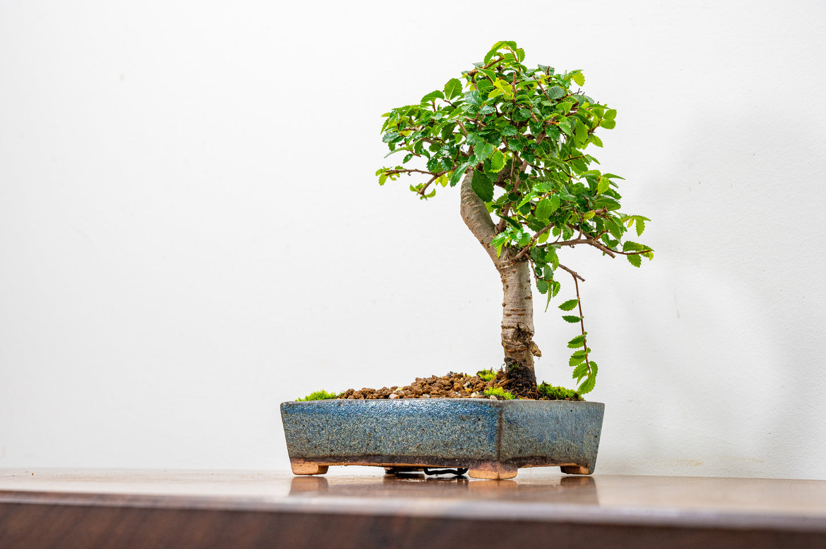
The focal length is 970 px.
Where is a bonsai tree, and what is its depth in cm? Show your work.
Position in the image: (519, 187)
Edges: (475, 63), (591, 388)
Size in the image = √((591 − 475)² + (388 − 63)²) = 345 px
Physical size ≈ 22.3 cm
Depth = focal length × physical size ÷ size in the image = 970 × 22.3 ÷ 345 = 62.7 cm
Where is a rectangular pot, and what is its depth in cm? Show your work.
Position in the image: (445, 433)
Edges: (286, 433), (598, 436)
Size in the image = √((598 − 286)² + (436 − 433)²) = 312 px
Physical size ≈ 19.0 cm
Depth = focal length × physical size ÷ size in the image = 970 × 19.0 ÷ 312 = 59.1 cm
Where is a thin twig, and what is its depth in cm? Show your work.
Position in the image: (582, 325)
Edges: (566, 269), (589, 375)
Size in the image = √((589 − 566)² + (375 − 269)²) = 108 px
Physical size ≈ 7.3 cm
Depth = focal length × physical size ÷ size in the image = 970 × 7.3 ÷ 108 = 65.6 cm
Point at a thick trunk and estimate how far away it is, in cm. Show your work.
Position in the image: (512, 296)
Edges: (467, 175), (532, 395)
Size in the image = √((532 − 467)² + (395 − 175)²) = 229 px
Physical size ≈ 15.2 cm
Depth = focal length × physical size ÷ size in the image = 970 × 15.2 ÷ 229 = 64.4 cm
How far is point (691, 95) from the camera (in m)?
0.735
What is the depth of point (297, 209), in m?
0.865
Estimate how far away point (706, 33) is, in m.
0.738
